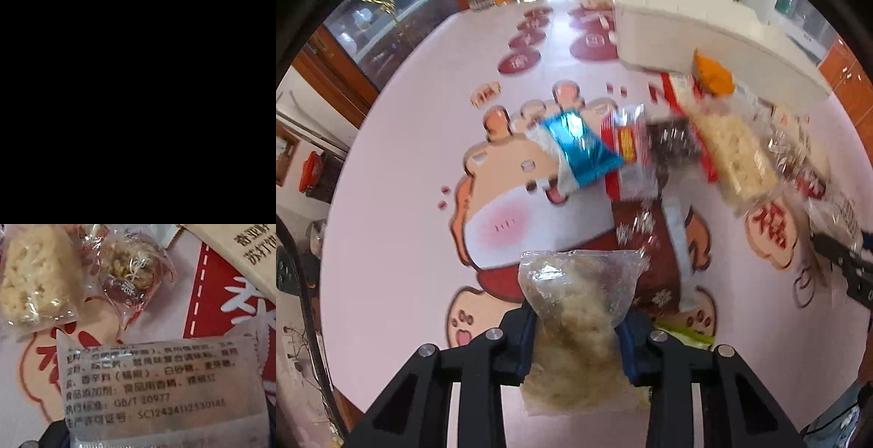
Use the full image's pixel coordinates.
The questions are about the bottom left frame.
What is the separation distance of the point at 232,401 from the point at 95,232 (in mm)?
158

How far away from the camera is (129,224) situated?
171mm

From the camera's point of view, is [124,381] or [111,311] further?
[111,311]

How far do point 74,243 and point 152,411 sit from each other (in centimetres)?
13.0

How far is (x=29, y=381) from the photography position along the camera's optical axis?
0.157 meters

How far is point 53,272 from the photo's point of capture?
14.7 centimetres

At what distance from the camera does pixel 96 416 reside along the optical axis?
3.36 inches

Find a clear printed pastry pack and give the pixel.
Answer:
[160, 405]

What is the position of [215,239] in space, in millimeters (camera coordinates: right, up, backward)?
(51, 66, -154)

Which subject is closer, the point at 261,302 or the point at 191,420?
the point at 191,420

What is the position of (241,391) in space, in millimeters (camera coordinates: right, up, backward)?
(40, -22, -90)

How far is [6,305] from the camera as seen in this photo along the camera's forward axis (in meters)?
0.154

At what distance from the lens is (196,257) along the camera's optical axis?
0.167 m

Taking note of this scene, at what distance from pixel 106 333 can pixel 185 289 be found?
59 mm

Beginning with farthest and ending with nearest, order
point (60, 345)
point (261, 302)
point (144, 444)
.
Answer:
point (261, 302) → point (60, 345) → point (144, 444)

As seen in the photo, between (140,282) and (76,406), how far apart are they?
7.6 centimetres

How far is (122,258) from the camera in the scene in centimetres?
14.0

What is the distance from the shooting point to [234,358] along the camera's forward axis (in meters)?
0.095
